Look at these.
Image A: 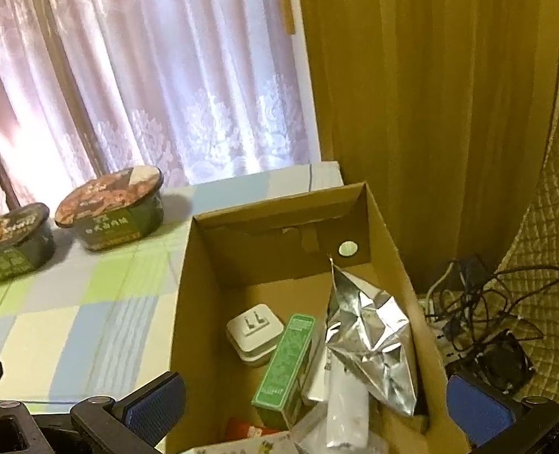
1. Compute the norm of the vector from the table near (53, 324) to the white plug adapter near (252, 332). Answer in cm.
about 35.1 centimeters
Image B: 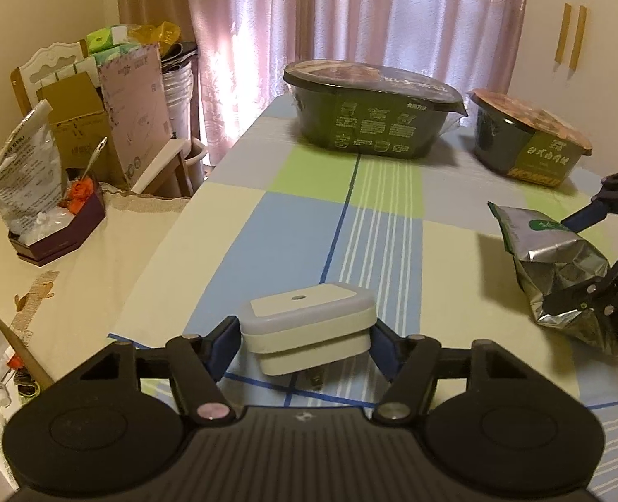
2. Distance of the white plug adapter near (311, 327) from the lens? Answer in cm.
about 12.2 centimeters
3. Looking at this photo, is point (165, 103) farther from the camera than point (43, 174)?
yes
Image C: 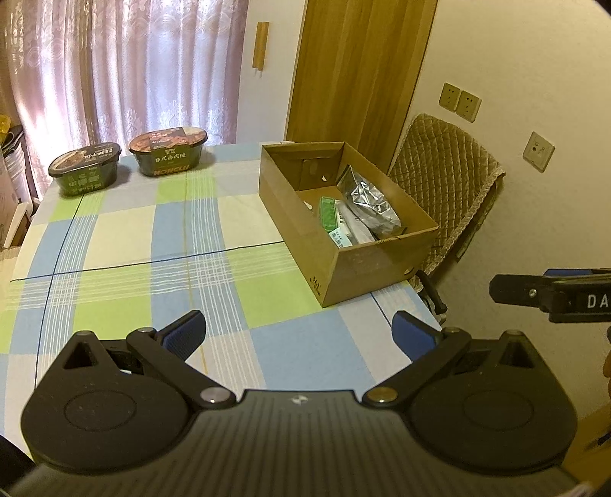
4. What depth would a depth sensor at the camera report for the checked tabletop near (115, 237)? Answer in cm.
about 49.0 centimeters
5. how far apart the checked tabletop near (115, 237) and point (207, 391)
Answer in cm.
about 55.7 centimeters
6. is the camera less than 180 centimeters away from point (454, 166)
yes
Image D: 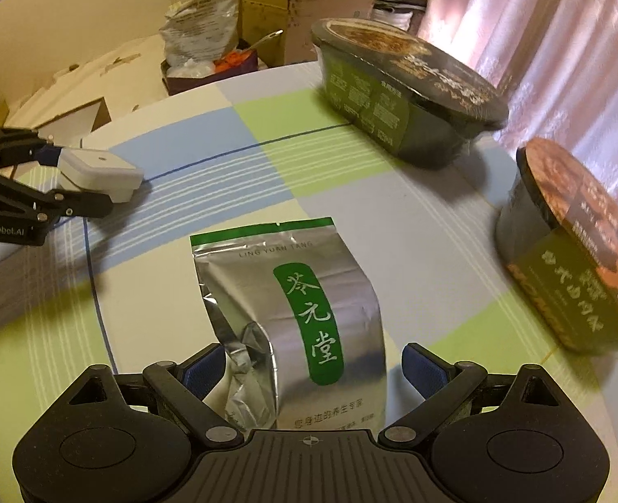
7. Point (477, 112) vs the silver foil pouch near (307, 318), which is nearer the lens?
the silver foil pouch near (307, 318)
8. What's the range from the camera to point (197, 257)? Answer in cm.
about 13.8 centimeters
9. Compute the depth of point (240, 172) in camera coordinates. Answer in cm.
about 24.0 centimeters
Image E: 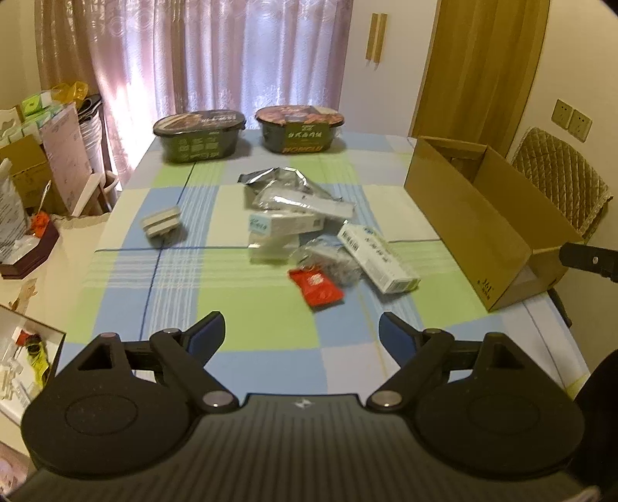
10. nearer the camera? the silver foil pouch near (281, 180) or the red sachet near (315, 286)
the red sachet
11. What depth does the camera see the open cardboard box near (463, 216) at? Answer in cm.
about 41.2 centimeters
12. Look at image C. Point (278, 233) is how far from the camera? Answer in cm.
about 57.4 centimeters
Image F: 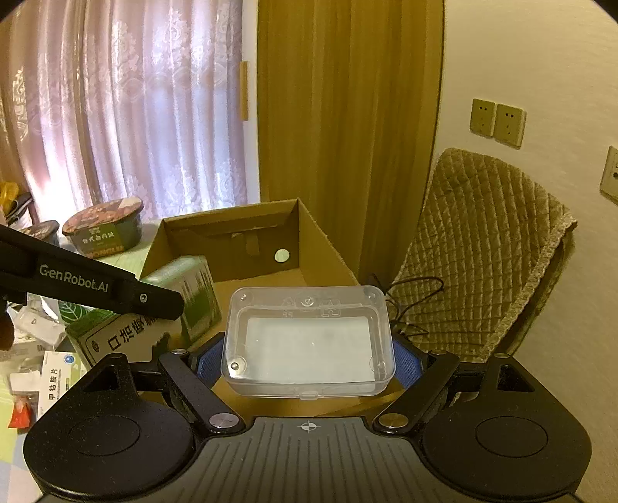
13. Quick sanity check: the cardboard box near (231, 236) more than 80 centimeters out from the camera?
no
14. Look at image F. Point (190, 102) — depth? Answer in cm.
about 118.0 centimeters
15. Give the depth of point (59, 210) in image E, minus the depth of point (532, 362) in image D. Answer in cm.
66.2 centimeters
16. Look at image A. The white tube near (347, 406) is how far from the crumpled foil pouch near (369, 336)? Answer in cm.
about 6.8 centimeters
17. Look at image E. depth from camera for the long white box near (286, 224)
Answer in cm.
about 38.6 centimeters
